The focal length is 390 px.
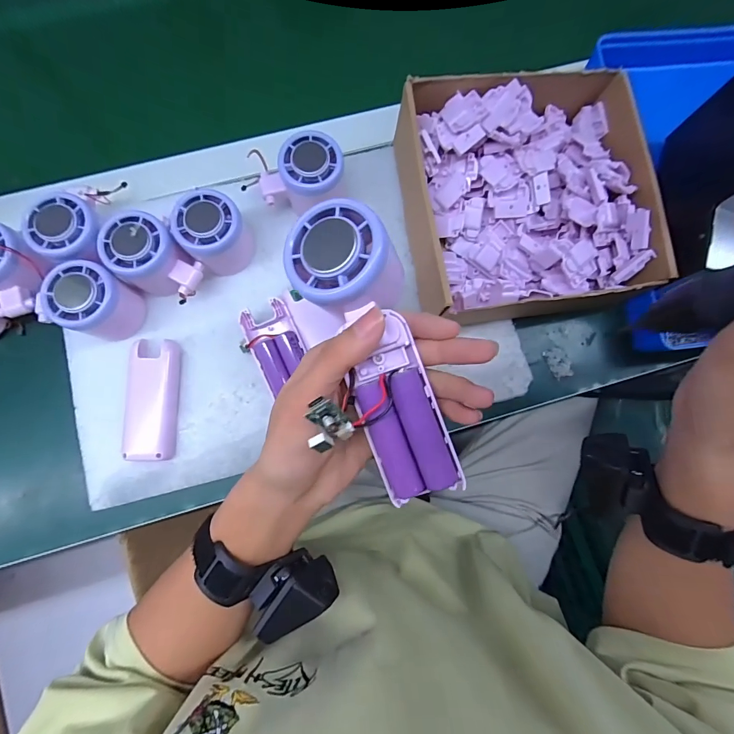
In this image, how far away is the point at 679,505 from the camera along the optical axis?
23.5 cm

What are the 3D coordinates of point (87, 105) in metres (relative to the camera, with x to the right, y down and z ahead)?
(-0.443, -0.416, 0.613)

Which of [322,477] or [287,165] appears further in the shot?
[287,165]

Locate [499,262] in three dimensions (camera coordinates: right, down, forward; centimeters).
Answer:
(11.9, -9.4, 34.7)

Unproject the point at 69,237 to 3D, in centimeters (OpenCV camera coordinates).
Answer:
(-23.9, -10.4, 31.0)

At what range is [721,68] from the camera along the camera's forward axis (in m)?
0.397

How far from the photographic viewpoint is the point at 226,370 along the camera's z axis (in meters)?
0.353

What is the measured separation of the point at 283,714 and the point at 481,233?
37.6cm

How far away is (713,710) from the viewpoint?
9.02 inches

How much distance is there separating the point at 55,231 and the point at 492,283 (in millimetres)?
363

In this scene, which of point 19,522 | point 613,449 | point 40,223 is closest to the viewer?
point 613,449

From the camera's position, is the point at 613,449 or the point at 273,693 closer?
the point at 273,693

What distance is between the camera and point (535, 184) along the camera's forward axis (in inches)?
13.62

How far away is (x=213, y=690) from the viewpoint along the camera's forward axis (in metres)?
0.228

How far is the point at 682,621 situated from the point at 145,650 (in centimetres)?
37.9

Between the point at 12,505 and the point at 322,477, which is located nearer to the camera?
the point at 322,477

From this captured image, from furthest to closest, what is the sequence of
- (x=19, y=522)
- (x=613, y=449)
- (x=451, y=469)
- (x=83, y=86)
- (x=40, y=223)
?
(x=83, y=86), (x=19, y=522), (x=40, y=223), (x=613, y=449), (x=451, y=469)

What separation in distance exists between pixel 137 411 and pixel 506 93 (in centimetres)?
42.0

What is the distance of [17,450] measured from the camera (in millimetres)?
359

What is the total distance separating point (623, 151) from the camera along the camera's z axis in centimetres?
34.4

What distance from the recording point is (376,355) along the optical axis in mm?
215

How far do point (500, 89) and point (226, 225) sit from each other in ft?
0.857

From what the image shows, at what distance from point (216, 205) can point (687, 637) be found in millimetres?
487
